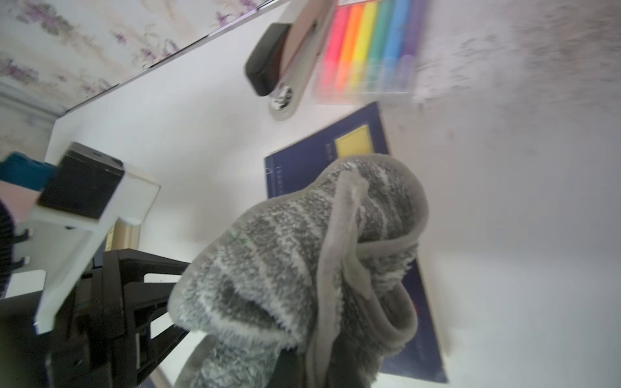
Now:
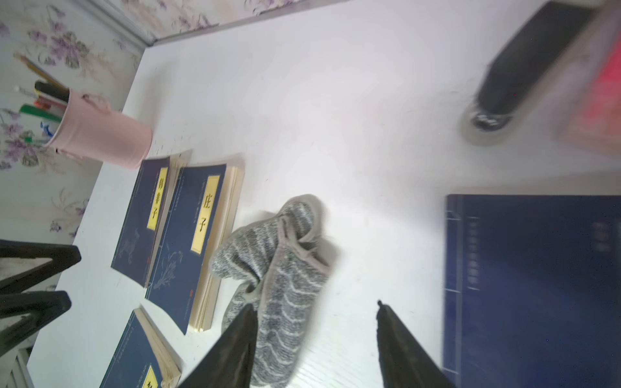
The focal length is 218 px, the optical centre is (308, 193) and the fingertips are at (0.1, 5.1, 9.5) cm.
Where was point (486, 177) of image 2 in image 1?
[286, 139]
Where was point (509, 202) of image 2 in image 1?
[291, 149]
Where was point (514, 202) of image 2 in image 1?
[292, 148]
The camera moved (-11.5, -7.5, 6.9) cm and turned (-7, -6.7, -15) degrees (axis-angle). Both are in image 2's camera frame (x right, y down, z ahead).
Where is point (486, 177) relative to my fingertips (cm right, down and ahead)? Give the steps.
In image 1: (286, 139)
Lens distortion: small
With the camera's turn undone = (286, 139) rotated by (7, 6.7, 15) degrees = (330, 109)
Parallax in x = 330 - 486 = -156 px
Pixels from centre = 330 - 308 = 22 px
Depth = (focal length × move right - pixels from centre × move ahead) / parallax = (218 × (-11.5) - 22 × 6.9) / (-156) = (-2507 - 151.8) / (-156) = -2658.8 / (-156) = 17.0 cm
Right of the camera = (x - centre x) × depth / focal length = (486 - 308) × 17.0 / 218 = 13.9 cm
Down from the camera = (y - centre y) × depth / focal length = (177 - 193) × 17.0 / 218 = -1.2 cm
From the fingertips = (right, down, depth) - fingertips = (13.9, -1.2, 17.0) - (0.1, 5.1, 9.5) = (13.8, -6.3, 7.5) cm
Between the fingers? no
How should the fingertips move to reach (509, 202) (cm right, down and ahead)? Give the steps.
In image 1: (291, 149)
Lens distortion: small
With the camera's turn undone = (291, 149) rotated by (7, 6.7, 15) degrees = (332, 121)
Parallax in x = 332 - 509 = -177 px
Pixels from centre = 332 - 308 = 24 px
Depth = (focal length × move right - pixels from centre × move ahead) / parallax = (218 × (-11.5) - 24 × 6.9) / (-177) = (-2507 - 165.6) / (-177) = -2672.6 / (-177) = 15.1 cm
Right of the camera = (x - centre x) × depth / focal length = (509 - 308) × 15.1 / 218 = 13.9 cm
Down from the camera = (y - centre y) × depth / focal length = (202 - 193) × 15.1 / 218 = 0.6 cm
From the fingertips = (right, down, depth) - fingertips = (13.9, 0.6, 15.1) - (0.1, 5.1, 9.5) = (13.8, -4.5, 5.6) cm
Between the fingers? no
